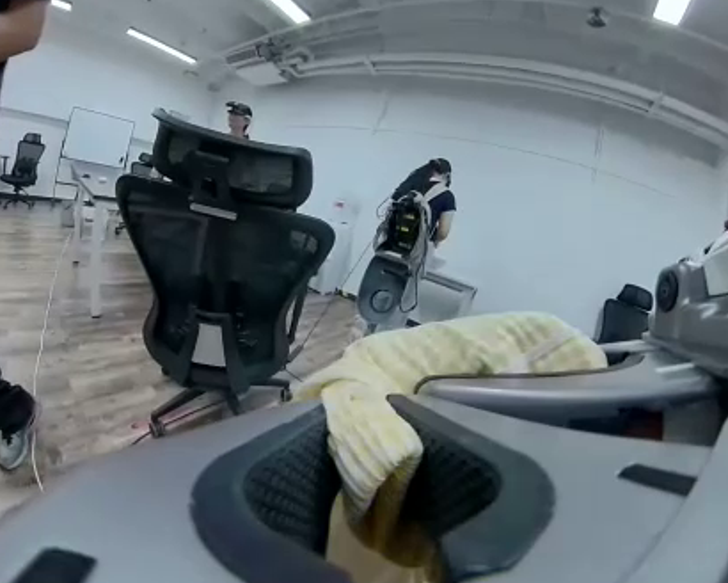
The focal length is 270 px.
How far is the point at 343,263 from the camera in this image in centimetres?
328.0

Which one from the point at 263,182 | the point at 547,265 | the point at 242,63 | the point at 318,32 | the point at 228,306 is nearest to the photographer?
the point at 263,182

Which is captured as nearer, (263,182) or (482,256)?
(263,182)

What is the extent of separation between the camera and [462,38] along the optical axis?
2.106 metres

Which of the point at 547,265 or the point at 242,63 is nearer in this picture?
the point at 547,265

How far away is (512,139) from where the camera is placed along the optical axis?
2.267m

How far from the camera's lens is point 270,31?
101.62 inches

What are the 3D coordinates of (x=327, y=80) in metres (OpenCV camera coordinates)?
(-0.534, -3.065, 3.222)

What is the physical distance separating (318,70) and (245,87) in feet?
7.614

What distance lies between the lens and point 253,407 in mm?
1160

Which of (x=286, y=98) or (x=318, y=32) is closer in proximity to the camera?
(x=318, y=32)

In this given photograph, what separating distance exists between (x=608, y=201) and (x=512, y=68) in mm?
1520

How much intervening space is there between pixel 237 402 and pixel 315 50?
170.31 inches

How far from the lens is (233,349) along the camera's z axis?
737mm

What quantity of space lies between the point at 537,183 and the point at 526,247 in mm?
643

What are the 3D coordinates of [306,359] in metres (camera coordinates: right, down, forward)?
(-0.373, 0.448, 1.711)

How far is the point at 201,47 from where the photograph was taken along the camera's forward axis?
3.070 metres

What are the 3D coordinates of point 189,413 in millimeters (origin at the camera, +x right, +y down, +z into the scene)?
(-735, 529, 980)

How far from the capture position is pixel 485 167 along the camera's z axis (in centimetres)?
242.1

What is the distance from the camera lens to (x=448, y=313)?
8.871ft

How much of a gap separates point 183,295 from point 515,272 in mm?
2604

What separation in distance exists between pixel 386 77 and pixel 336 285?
2.782m

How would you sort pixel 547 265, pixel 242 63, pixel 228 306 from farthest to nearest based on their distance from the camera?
1. pixel 242 63
2. pixel 547 265
3. pixel 228 306
